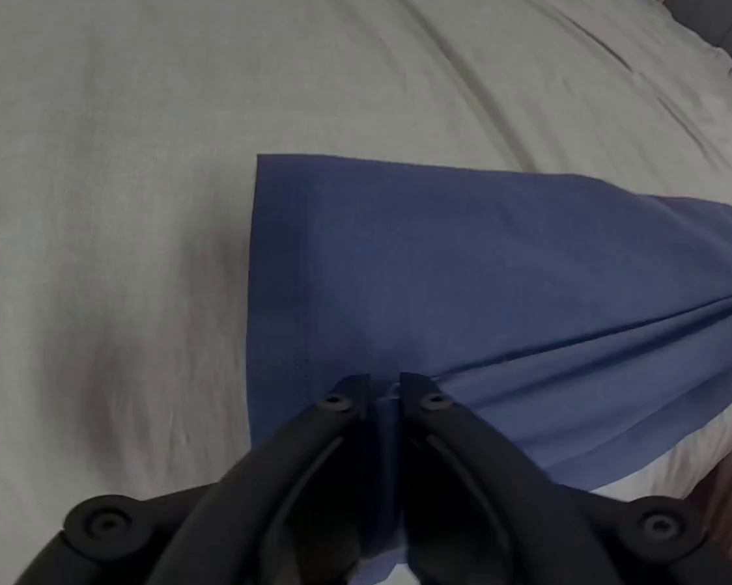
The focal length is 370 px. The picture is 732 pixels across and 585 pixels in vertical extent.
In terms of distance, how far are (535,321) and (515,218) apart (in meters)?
0.053

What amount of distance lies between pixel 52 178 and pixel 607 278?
0.284m

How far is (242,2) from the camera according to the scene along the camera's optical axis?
0.204 metres

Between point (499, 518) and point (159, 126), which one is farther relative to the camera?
point (159, 126)

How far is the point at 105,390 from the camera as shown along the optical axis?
0.112 m

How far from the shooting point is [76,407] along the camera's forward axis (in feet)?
0.351

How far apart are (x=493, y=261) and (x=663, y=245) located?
13.7 cm

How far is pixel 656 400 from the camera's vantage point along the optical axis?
152mm

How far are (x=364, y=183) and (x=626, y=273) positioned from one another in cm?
15.2

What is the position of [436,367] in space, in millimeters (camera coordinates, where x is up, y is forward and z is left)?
(-29, 138, -26)

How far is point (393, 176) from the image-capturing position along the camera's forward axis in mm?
165

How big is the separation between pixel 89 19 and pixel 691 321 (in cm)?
45.9

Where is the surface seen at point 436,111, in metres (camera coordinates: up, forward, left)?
(0.105, 0.197, -0.041)

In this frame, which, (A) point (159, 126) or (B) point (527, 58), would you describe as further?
(B) point (527, 58)

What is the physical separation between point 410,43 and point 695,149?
1.166 ft

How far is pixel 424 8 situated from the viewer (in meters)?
0.249

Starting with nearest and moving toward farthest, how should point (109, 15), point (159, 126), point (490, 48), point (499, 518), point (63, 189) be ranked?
point (499, 518), point (63, 189), point (159, 126), point (109, 15), point (490, 48)

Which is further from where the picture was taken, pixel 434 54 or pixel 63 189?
pixel 434 54

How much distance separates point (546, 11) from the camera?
1.053 feet

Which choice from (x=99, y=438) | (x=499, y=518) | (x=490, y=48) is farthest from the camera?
(x=490, y=48)

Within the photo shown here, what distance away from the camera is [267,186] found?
5.91 inches

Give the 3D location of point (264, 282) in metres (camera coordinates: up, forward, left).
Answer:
(0.003, 0.139, 0.039)

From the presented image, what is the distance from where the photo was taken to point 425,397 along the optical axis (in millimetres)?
98
